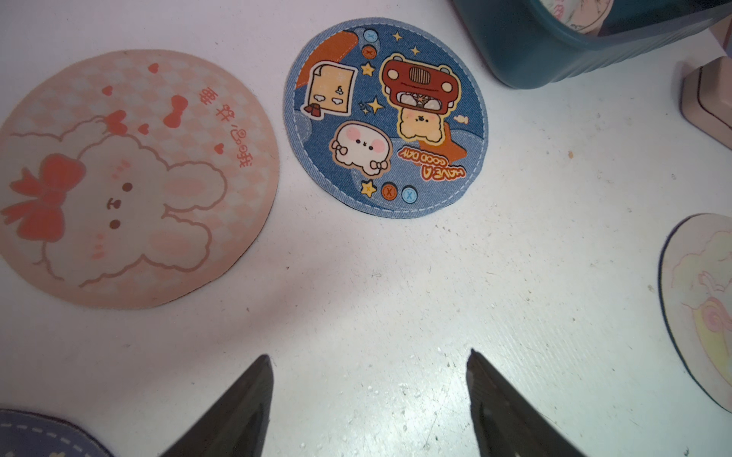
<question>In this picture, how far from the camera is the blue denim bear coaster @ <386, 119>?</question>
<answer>0.222m.</answer>
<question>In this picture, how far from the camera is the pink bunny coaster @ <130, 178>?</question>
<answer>0.178m.</answer>
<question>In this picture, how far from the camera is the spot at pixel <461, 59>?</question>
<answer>0.253m.</answer>
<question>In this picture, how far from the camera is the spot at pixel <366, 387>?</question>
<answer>0.177m.</answer>
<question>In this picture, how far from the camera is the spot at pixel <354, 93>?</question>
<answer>0.221m.</answer>
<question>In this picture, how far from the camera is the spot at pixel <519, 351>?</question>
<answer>0.202m.</answer>
